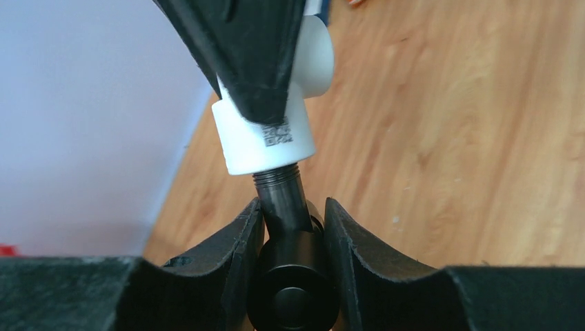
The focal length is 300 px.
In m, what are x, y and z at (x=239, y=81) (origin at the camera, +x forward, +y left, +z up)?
(0.095, 0.019, 0.028)

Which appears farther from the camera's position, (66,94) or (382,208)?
(66,94)

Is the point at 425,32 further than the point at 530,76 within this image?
Yes

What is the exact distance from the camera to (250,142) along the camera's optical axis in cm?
10.7

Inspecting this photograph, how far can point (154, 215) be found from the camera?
66.5 centimetres

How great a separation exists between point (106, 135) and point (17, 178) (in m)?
0.15

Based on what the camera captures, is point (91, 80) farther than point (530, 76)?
Yes

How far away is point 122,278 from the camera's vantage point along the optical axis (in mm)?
32

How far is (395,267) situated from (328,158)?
0.36m

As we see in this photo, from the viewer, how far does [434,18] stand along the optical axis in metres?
0.40

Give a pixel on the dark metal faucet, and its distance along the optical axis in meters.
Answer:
[286, 207], 0.116 meters

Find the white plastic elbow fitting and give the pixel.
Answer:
(265, 134)

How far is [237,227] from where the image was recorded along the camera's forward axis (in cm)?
10.0

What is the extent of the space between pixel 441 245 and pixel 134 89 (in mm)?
597

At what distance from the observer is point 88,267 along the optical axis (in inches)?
1.33

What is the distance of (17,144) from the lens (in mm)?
478

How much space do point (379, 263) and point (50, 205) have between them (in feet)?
2.12

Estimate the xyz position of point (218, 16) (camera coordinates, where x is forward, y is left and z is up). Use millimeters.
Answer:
(88, 24, 45)

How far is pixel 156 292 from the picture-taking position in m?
0.03
